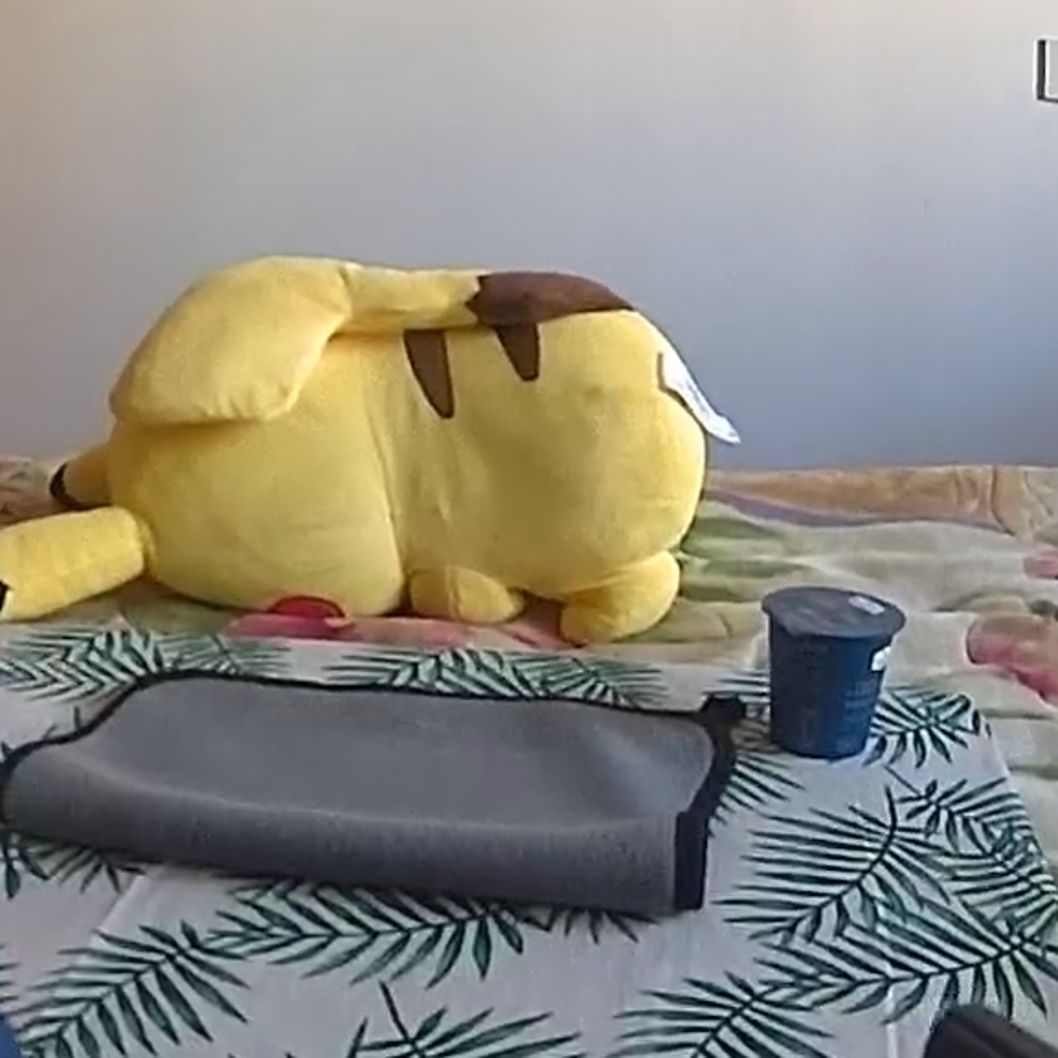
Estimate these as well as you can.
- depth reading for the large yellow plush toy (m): 0.804
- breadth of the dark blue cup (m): 0.051
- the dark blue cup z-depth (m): 0.590
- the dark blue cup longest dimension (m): 0.079
